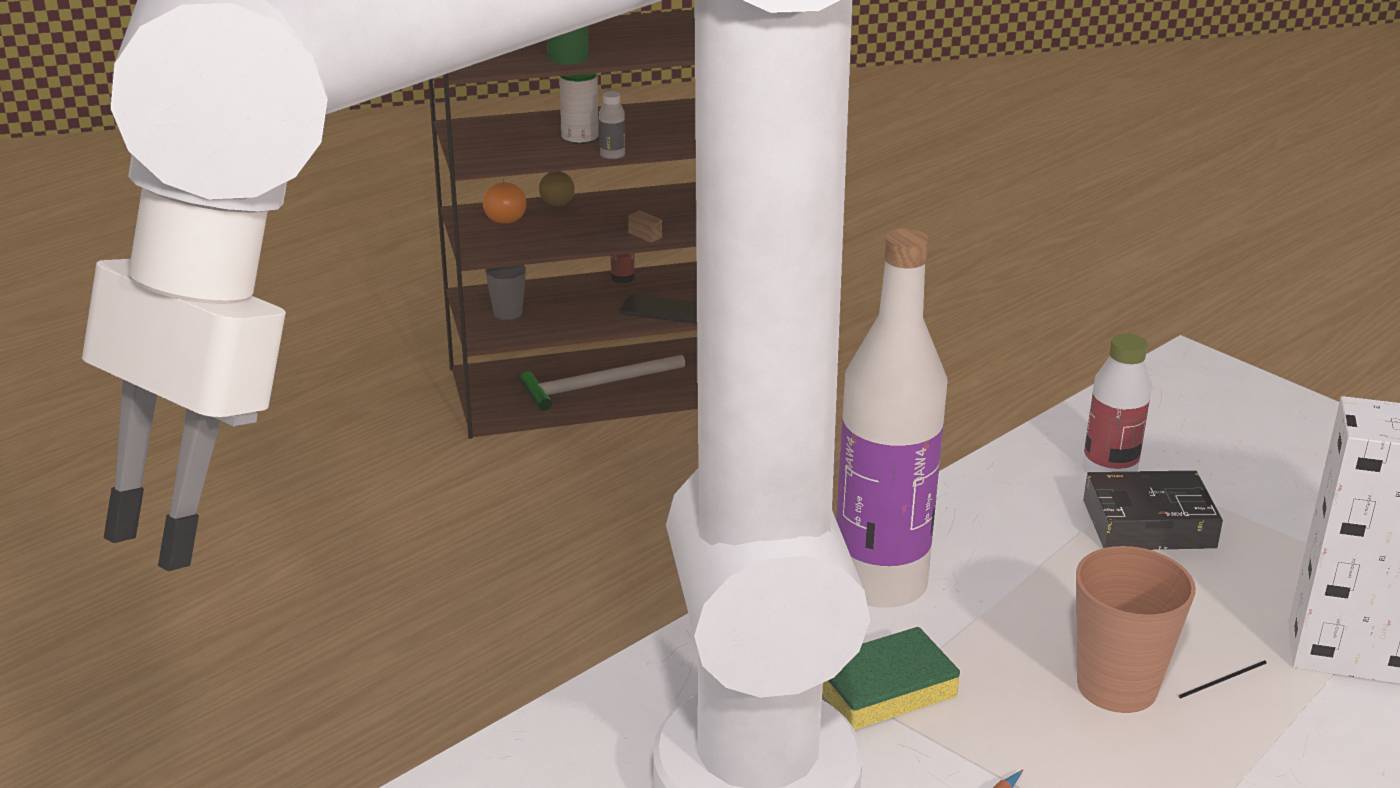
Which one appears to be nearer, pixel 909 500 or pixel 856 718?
pixel 856 718

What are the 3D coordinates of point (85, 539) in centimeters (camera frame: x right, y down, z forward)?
(-103.5, 24.5, 290.7)

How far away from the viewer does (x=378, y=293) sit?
12.086ft

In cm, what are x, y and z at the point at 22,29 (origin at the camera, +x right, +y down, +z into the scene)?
(-167.5, -90.1, 427.0)

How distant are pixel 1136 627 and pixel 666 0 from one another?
369.4 cm

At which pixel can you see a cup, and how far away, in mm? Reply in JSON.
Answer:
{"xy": [1126, 640], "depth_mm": 1199}

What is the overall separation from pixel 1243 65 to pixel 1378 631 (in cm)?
399.8

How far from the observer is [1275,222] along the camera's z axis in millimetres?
4035

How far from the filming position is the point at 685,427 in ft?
10.603

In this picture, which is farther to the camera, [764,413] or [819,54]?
[764,413]

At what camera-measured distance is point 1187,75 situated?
4869 millimetres

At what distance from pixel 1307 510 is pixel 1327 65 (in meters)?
3.853

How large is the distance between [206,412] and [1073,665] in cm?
67.7

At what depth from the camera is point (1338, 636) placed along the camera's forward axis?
4.146 feet

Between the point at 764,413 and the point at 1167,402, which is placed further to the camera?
the point at 1167,402

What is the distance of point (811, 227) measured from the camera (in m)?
0.925

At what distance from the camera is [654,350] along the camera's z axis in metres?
3.466

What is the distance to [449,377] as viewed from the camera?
11.097 feet
